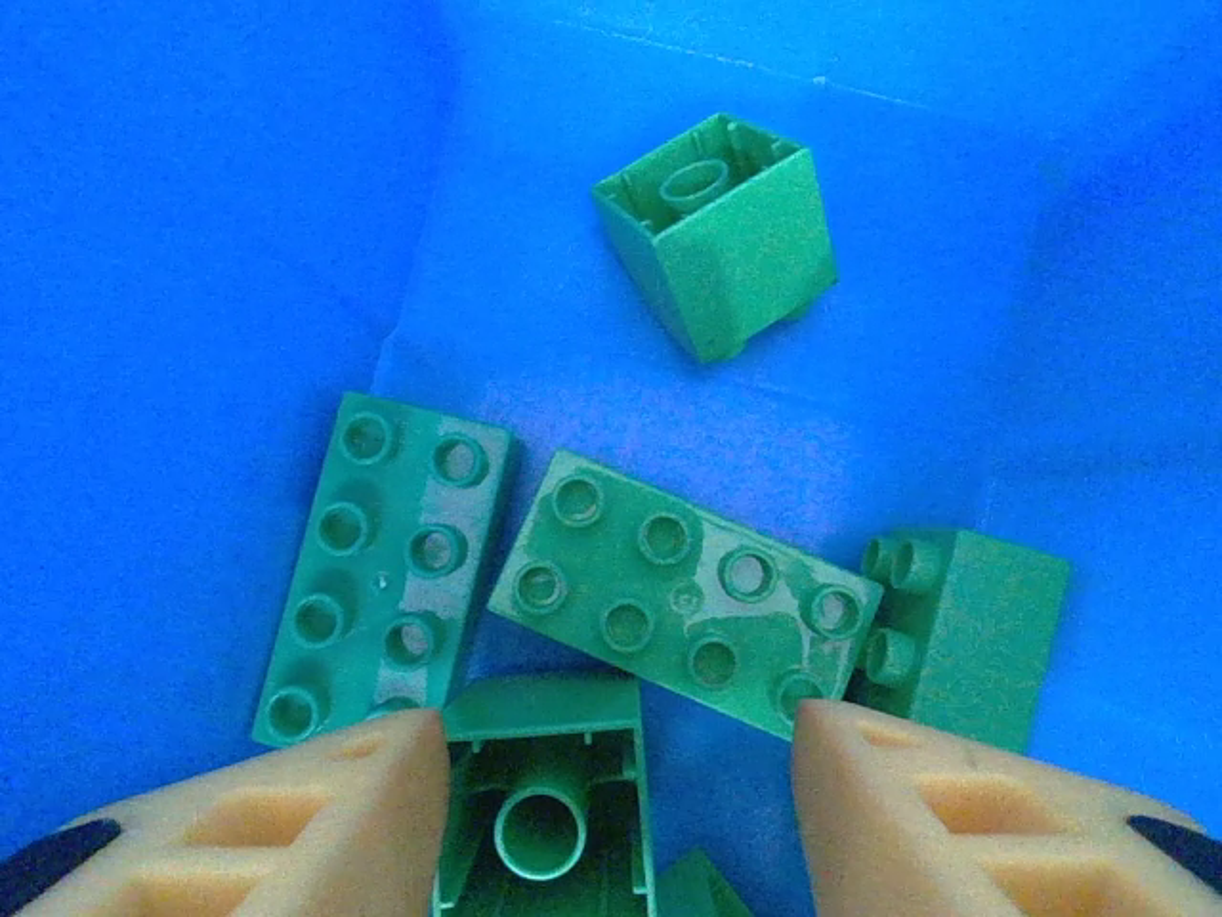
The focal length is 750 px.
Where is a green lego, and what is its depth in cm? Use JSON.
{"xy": [715, 220], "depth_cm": 12.4}
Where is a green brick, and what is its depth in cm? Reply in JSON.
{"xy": [409, 497], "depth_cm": 13.1}
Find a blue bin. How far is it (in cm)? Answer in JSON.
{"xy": [273, 205], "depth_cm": 10.0}
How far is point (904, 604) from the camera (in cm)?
12.8
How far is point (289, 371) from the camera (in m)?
0.115
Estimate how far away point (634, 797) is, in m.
0.117
